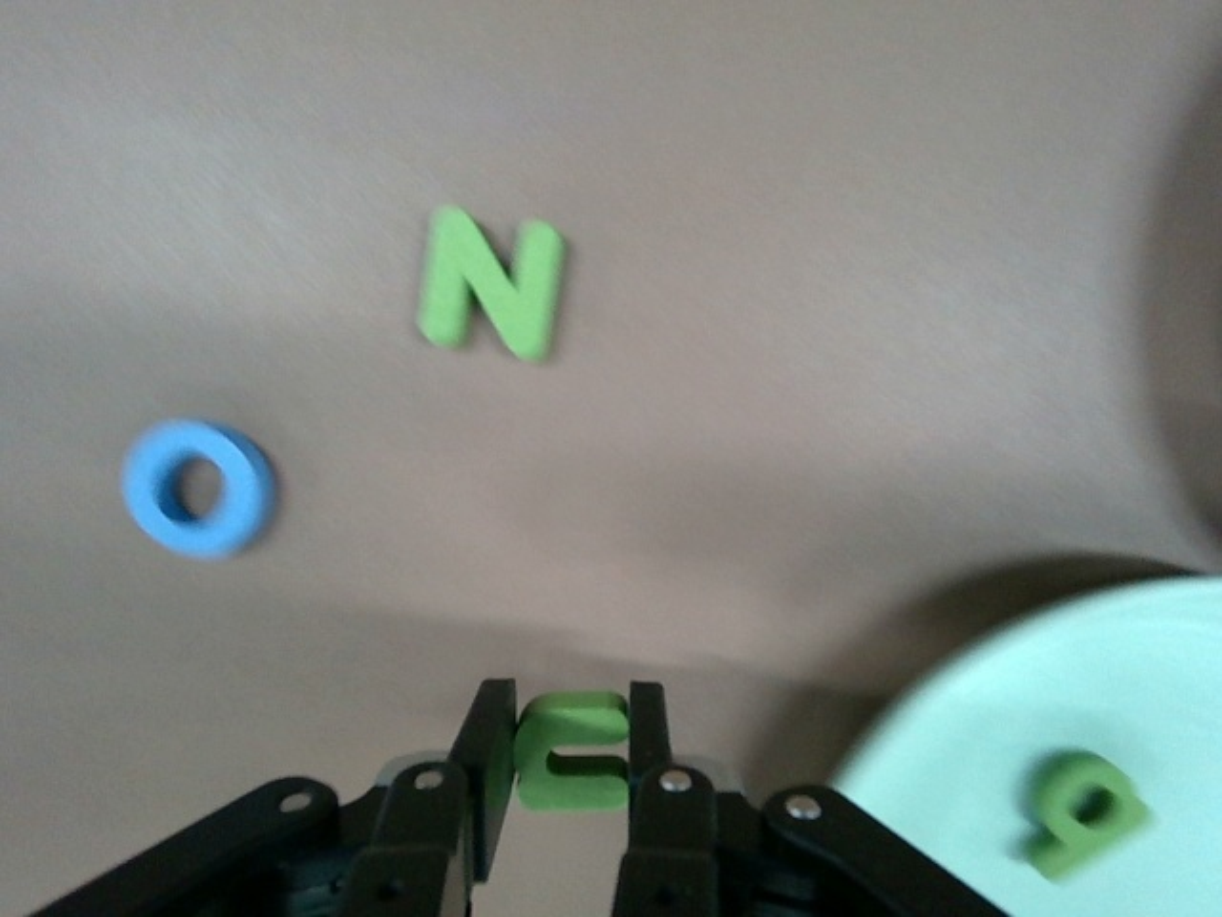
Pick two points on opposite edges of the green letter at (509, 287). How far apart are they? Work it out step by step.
Actual size ≈ 3.1 cm
Endpoints: (425, 273), (556, 295)
Size in the image = sqrt((556 - 425)^2 + (295 - 273)^2) = 133 px
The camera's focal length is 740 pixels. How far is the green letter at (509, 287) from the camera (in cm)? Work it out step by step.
Depth = focal length * actual size / size in the image = 740 * 3.1 / 133 = 17.2 cm
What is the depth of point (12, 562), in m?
0.19
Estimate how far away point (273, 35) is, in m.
0.17
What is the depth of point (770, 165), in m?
0.18
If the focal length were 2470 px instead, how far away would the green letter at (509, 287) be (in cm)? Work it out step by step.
Depth = focal length * actual size / size in the image = 2470 * 3.1 / 133 = 57.6 cm
